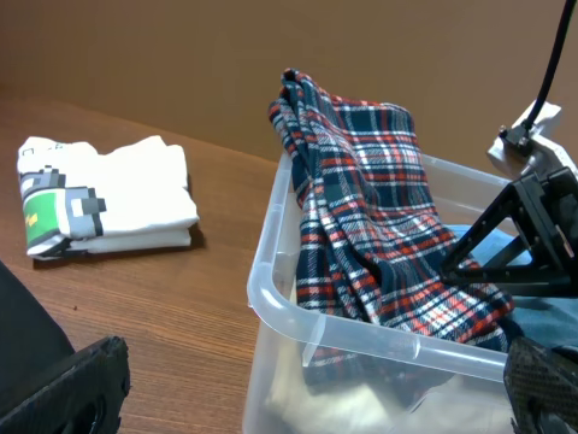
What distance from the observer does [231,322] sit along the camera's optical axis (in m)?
0.33

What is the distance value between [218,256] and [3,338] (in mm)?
189

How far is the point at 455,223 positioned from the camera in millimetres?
421

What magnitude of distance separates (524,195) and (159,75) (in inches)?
20.32

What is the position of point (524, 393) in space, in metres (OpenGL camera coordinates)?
(0.053, -0.039, -0.083)

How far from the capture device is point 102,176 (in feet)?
1.31

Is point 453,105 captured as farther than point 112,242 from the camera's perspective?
Yes

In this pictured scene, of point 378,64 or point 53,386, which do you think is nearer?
point 53,386

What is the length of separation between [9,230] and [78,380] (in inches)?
13.46

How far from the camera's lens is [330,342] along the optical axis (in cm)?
15.5

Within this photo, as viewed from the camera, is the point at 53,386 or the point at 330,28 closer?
the point at 53,386

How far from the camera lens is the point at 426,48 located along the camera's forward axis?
1.687 feet

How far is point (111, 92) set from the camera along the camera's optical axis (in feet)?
1.96

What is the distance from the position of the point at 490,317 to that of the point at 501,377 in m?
0.09

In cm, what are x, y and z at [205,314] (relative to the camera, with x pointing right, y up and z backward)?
(-6.8, -8.0, -32.8)

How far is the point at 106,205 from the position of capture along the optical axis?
0.36m

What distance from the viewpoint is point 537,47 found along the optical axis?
19.45 inches

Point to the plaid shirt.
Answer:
[361,205]
